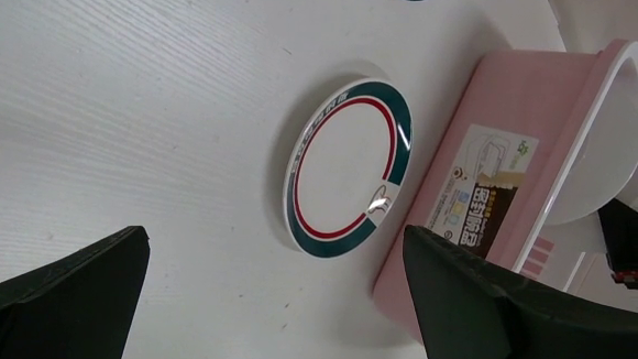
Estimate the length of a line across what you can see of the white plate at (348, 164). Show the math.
Actual span ≈ 17.4 cm
Edge pixels: (310, 254), (384, 82)
Apparent span = sqrt((384 - 310)^2 + (254 - 82)^2) = 187 px
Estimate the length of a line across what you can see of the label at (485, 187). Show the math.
Actual span ≈ 7.6 cm
Edge pixels: (450, 171), (513, 200)
Apparent span = sqrt((513 - 450)^2 + (200 - 171)^2) = 69 px
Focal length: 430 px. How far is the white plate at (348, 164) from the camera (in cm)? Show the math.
Depth = focal length * actual span / apparent span = 430 * 17.4 / 187 = 40.0 cm
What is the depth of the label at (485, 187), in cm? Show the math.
Depth = focal length * actual span / apparent span = 430 * 7.6 / 69 = 47.4 cm
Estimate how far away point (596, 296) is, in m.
0.772
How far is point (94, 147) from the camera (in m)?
0.257
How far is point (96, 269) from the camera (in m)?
0.111
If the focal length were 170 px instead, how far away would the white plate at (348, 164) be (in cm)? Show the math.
Depth = focal length * actual span / apparent span = 170 * 17.4 / 187 = 15.8 cm
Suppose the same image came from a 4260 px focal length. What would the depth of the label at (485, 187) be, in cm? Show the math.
Depth = focal length * actual span / apparent span = 4260 * 7.6 / 69 = 469.2 cm
